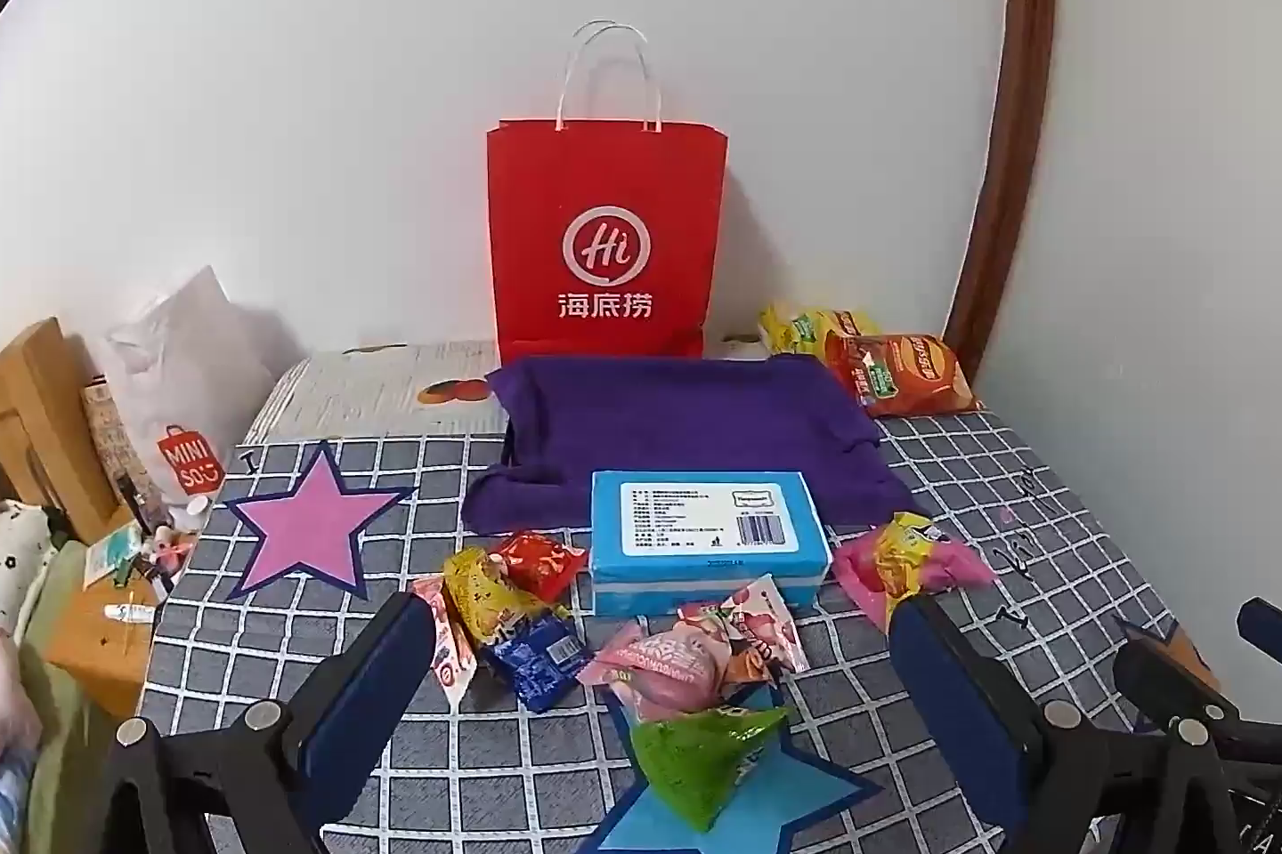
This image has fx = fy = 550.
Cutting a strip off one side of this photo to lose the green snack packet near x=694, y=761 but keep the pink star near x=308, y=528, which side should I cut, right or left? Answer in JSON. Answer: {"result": "right"}
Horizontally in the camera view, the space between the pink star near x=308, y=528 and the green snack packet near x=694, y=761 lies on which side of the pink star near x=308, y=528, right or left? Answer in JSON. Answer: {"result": "right"}
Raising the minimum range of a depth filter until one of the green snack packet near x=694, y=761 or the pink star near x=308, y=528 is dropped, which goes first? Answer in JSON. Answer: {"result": "the green snack packet"}
